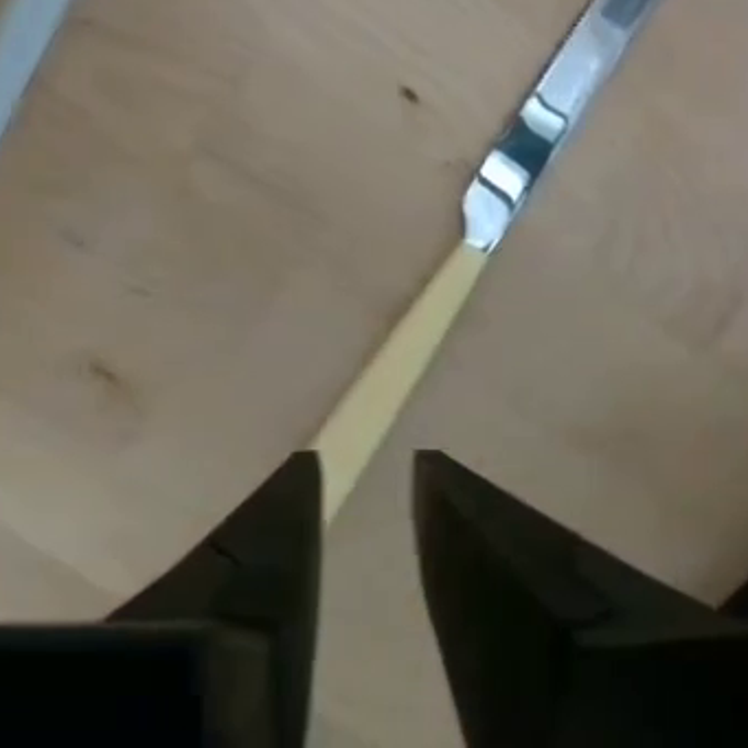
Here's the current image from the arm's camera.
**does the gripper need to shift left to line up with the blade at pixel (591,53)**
No

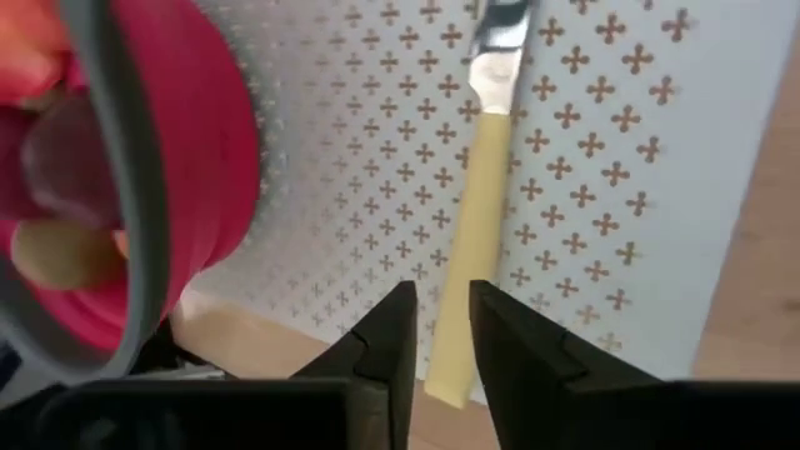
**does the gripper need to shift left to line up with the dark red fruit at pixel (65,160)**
Yes

